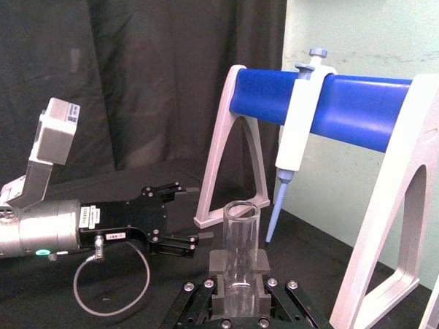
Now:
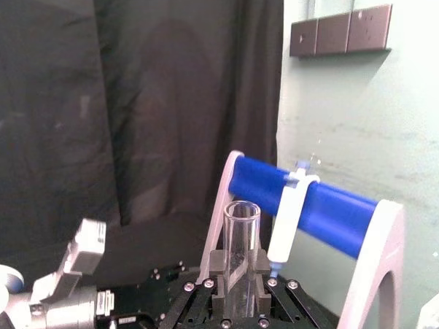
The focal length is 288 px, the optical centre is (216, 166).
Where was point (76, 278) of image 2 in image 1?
[46, 169]
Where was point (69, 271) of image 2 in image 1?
[36, 158]
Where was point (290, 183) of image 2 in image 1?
[303, 73]
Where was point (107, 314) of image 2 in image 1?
[92, 227]
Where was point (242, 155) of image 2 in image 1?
[244, 68]
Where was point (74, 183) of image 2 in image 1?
hidden
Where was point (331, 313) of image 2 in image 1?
[342, 243]
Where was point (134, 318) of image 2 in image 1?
[123, 234]
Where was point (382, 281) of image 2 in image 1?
[411, 183]
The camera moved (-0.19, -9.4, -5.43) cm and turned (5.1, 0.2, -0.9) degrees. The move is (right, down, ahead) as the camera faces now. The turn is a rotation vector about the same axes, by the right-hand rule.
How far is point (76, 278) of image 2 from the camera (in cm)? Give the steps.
Match in image 1: (46, 169)
Lens distortion: small
Corrected for the turn = (46, 169) rotated by (-5.1, -0.2, 0.9) degrees = (44, 192)
Shift in y = 192 - 278 = -86 px
Pixels from centre = 192 - 166 = 26 px
Depth = (focal length * move down - pixels from centre * move ahead) / shift = (288 * (-9.4) - 26 * (-5.43)) / (-86) = (-2707.2 - (-141.18)) / (-86) = -2566.02 / (-86) = 29.8 cm
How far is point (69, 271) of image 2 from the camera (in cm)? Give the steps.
Match in image 1: (36, 158)
Lens distortion: small
Corrected for the turn = (36, 158) rotated by (-5.1, -0.2, 0.9) degrees = (34, 181)
Shift in y = 181 - 271 = -90 px
Pixels from centre = 181 - 166 = 15 px
Depth = (focal length * move down - pixels from centre * move ahead) / shift = (288 * (-9.4) - 15 * (-5.43)) / (-90) = (-2707.2 - (-81.45)) / (-90) = -2625.75 / (-90) = 29.2 cm
